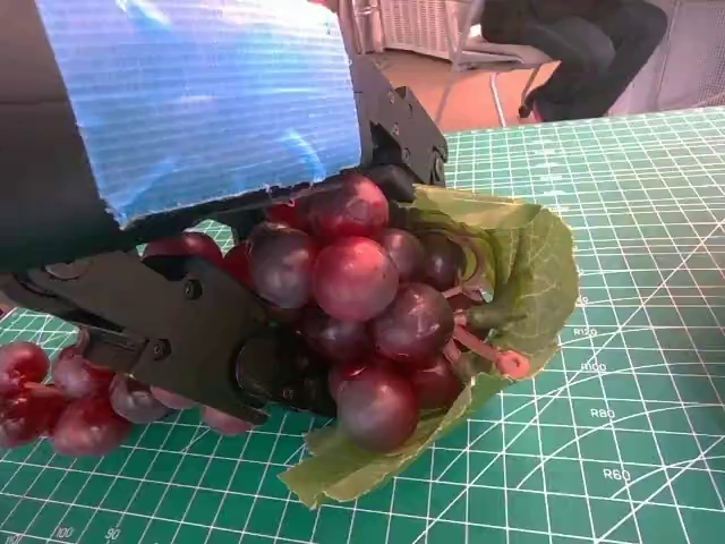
Which is farther from the spot the photo was taken from, point (542, 392) or point (693, 272)? Tell me briefly.

Between point (693, 272) and point (542, 392), the one that lies farther from the camera is point (693, 272).

Quick check: how far is point (693, 272) from point (542, 392)? Tell me briefly.

Straight-line distance, point (693, 272) to point (542, 392): 8.4 centimeters.

How far does the camera sit from point (697, 220)? Tell me briefly.

The estimated depth of point (697, 220) from the camera is 18.8 centimeters.

